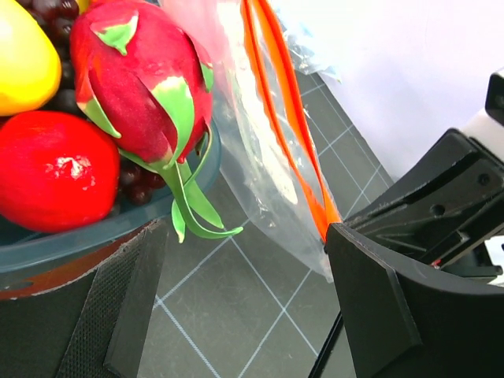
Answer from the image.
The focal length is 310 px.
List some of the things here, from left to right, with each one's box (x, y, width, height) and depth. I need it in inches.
yellow mango: [0, 0, 61, 117]; 6.8 in
red tomato: [0, 111, 120, 122]; 6.9 in
blue plastic bowl: [0, 125, 221, 165]; 6.8 in
dark grape bunch: [17, 0, 68, 118]; 8.7 in
red dragon fruit: [70, 0, 172, 243]; 7.1 in
dark grape bunch: [119, 159, 46, 47]; 10.0 in

